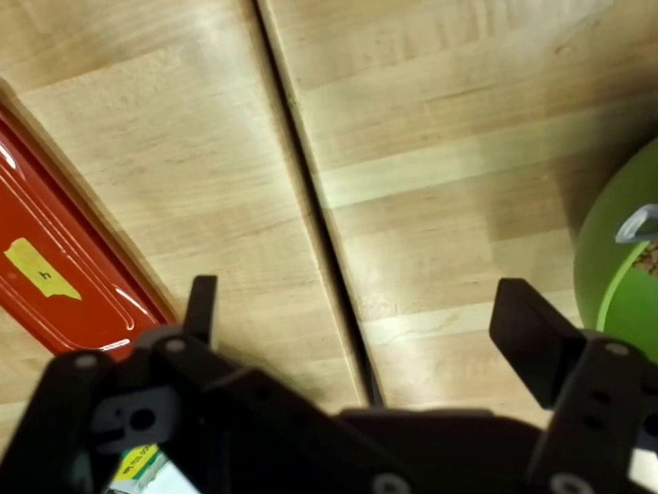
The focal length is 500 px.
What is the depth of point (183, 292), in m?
0.373
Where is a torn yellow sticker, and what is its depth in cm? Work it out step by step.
Position in the image: (22, 254)
Edges: (11, 243), (63, 294)
Size in pixels = sqrt((63 - 11)^2 + (294 - 243)^2) = 73 px
Physical size ≈ 5.1 cm
Depth = focal length * physical size / size in pixels = 500 * 5.1 / 73 = 34.9 cm
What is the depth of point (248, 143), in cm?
30.1
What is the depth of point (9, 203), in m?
0.332
